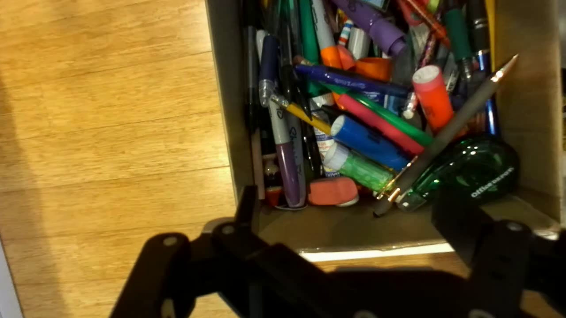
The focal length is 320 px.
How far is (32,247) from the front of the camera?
0.918m

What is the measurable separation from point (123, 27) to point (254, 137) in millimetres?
716

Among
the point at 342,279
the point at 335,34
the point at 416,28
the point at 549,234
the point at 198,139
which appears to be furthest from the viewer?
the point at 198,139

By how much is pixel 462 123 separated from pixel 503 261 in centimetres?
16.3

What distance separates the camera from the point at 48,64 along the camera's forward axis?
0.828 meters

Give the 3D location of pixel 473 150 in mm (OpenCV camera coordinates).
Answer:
(134, -7, 230)

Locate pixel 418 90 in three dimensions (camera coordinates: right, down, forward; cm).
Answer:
(9.2, -4.8, 22.3)

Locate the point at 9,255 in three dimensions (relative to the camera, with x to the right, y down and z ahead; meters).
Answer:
(-0.792, 0.272, 0.935)

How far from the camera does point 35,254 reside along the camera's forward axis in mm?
921

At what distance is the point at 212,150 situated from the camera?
798 mm

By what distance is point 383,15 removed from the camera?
0.243m

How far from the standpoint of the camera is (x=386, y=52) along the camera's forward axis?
0.781 ft

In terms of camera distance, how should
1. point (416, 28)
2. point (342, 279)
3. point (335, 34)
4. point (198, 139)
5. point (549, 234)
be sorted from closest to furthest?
1. point (342, 279)
2. point (549, 234)
3. point (416, 28)
4. point (335, 34)
5. point (198, 139)

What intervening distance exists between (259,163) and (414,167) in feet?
0.386

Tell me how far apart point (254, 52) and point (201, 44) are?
0.580 meters

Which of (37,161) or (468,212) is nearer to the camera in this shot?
(468,212)

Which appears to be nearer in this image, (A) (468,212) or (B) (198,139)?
(A) (468,212)

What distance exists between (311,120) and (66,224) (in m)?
0.916

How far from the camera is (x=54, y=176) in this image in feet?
2.867

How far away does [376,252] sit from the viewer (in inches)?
8.59

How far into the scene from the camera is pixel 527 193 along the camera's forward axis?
8.95 inches

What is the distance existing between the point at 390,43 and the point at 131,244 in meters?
0.858

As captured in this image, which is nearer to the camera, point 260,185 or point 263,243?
point 263,243
